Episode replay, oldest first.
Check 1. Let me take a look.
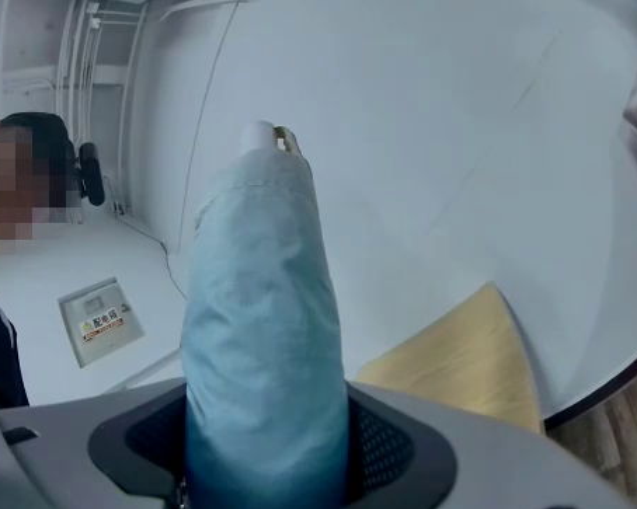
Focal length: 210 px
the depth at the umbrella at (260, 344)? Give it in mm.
73 millimeters

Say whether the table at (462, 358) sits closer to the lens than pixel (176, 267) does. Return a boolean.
true

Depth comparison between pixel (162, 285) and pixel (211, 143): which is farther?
pixel (162, 285)

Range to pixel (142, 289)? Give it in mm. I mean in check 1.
1210 millimeters

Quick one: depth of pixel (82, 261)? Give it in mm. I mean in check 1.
1033 millimeters

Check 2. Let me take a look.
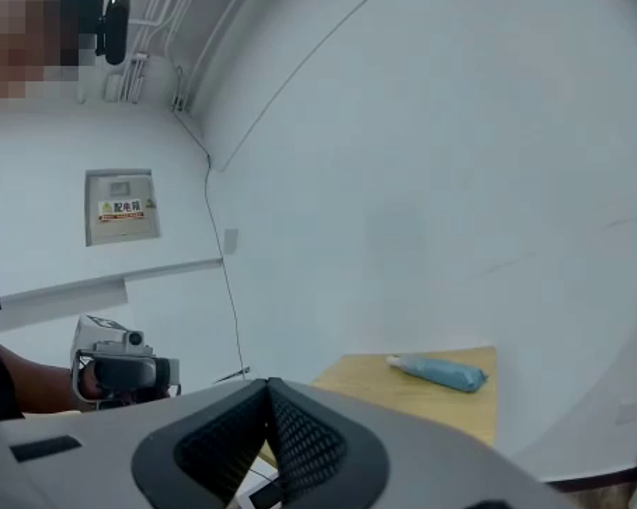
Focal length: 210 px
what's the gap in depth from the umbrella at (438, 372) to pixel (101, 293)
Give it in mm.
326 millimeters

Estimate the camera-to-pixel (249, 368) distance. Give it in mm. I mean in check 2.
1289 millimeters

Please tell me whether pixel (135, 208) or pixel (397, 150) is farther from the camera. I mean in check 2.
pixel (135, 208)

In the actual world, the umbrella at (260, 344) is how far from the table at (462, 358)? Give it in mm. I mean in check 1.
531 millimeters

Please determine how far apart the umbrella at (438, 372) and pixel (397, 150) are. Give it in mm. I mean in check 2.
721 millimeters

